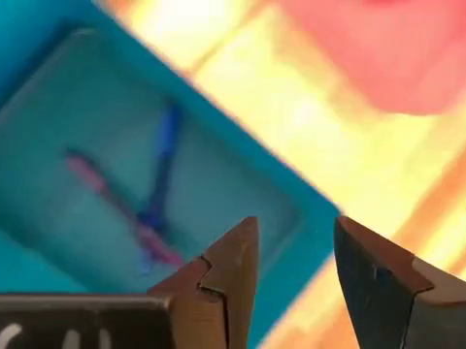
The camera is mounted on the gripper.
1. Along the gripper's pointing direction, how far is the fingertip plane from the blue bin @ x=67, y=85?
Along the gripper's pointing direction, the blue bin @ x=67, y=85 lies ahead of the fingertips by 15.0 cm.
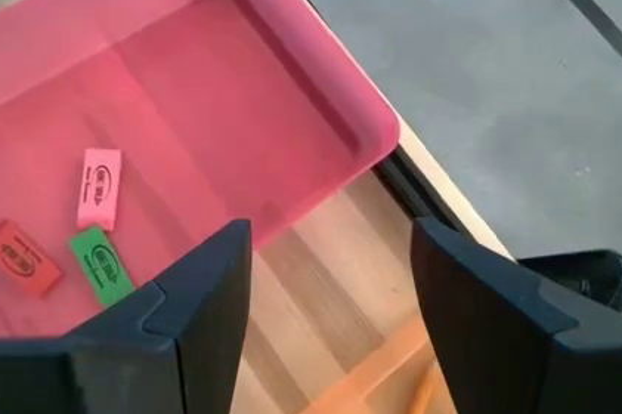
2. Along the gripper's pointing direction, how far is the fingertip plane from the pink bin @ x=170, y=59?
Along the gripper's pointing direction, the pink bin @ x=170, y=59 lies ahead of the fingertips by 24.1 cm.
